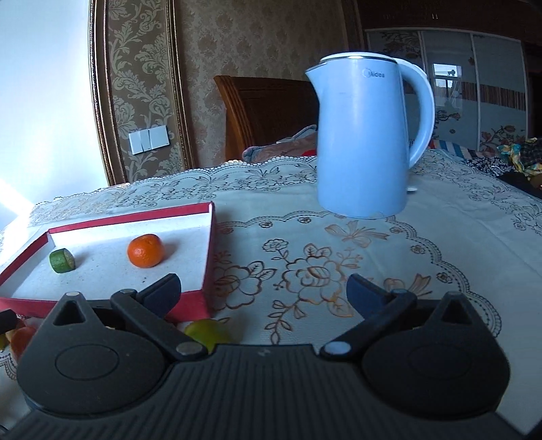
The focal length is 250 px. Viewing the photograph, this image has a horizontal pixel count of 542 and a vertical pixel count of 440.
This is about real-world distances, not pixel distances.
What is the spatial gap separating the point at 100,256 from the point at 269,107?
1328 millimetres

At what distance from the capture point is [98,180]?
86.1cm

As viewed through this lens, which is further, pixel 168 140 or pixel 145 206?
pixel 168 140

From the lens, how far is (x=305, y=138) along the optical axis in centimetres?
142.7

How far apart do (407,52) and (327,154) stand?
364.2 centimetres

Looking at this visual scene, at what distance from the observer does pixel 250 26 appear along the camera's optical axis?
1281 mm

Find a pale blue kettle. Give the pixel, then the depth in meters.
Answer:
(362, 135), 0.313 meters

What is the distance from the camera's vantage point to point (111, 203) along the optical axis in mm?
525

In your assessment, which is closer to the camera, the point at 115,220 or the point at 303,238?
the point at 303,238

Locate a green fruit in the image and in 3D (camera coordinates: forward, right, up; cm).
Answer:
(206, 330), at (15.8, -3.9, -8.0)

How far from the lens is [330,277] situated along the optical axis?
237mm

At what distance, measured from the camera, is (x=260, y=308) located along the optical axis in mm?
210

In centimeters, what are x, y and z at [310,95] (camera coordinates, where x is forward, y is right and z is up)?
(175.7, 35.7, 90.5)

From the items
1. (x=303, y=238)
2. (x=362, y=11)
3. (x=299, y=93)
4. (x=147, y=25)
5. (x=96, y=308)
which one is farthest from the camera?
(x=362, y=11)

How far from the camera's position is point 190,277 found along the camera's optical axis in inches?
10.06

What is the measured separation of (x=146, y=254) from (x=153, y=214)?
104 millimetres

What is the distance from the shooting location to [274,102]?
144.3 cm

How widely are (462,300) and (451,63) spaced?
12.861ft

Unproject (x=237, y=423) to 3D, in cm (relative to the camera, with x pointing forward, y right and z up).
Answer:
(3.4, -0.5, -3.8)
